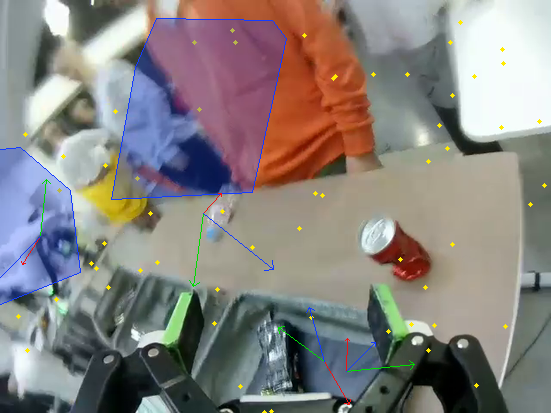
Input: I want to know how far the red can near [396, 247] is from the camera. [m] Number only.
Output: 0.331
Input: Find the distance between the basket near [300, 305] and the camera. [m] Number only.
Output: 0.399
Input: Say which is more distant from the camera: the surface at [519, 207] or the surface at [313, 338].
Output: surface at [313, 338]
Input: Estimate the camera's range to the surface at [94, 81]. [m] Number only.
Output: 1.171
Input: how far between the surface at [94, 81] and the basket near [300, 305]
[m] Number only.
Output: 1.365
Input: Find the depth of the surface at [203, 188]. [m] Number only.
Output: 1.486
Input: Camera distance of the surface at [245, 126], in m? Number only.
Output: 0.707
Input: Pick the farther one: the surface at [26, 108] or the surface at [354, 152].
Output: surface at [26, 108]
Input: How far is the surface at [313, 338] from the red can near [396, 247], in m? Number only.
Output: 0.192
